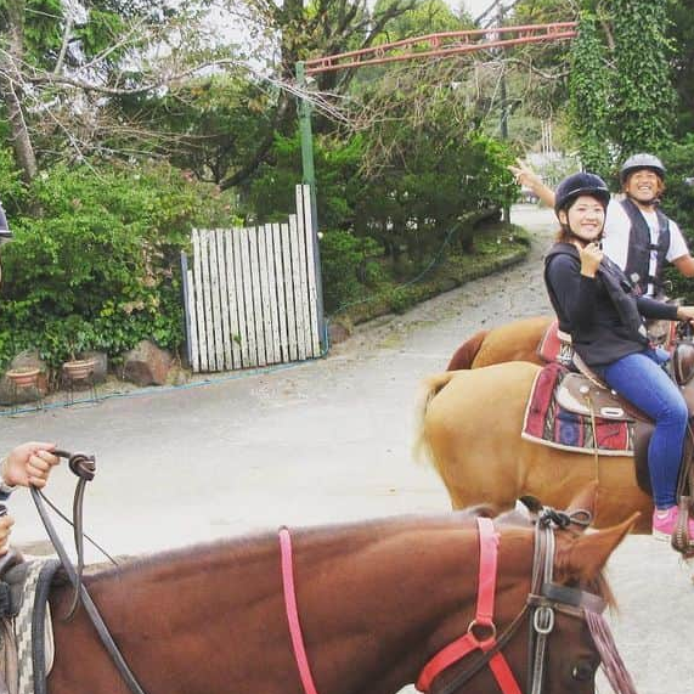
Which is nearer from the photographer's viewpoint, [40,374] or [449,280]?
[40,374]

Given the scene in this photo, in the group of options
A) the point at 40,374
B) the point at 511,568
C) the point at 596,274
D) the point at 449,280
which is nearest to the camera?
the point at 511,568

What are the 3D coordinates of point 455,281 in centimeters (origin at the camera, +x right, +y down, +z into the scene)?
(221, -135, 1979)

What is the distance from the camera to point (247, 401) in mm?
12734

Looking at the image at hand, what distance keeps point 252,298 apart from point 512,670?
12.7 m

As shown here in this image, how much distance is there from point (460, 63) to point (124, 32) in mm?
5644

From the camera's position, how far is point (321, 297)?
1505 centimetres

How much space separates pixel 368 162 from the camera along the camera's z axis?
17589 millimetres

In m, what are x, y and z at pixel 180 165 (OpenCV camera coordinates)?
(-2.97, -3.25, 17.45)

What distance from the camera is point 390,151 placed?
17.5 meters

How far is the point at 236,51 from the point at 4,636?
15.4m

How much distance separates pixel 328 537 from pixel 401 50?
15344 mm

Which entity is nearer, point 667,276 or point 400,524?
point 400,524

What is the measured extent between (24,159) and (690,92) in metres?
12.5

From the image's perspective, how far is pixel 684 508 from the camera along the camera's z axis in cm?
459

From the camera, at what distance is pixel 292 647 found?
2.21 metres

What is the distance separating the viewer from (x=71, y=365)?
43.6 ft

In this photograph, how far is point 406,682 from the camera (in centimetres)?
226

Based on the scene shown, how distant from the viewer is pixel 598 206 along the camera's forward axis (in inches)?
183

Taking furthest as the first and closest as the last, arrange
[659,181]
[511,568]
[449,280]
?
1. [449,280]
2. [659,181]
3. [511,568]

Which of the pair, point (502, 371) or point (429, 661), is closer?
point (429, 661)

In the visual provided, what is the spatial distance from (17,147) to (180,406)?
4605 mm

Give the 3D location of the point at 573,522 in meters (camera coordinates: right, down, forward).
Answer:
(0.51, 0.39, 2.20)
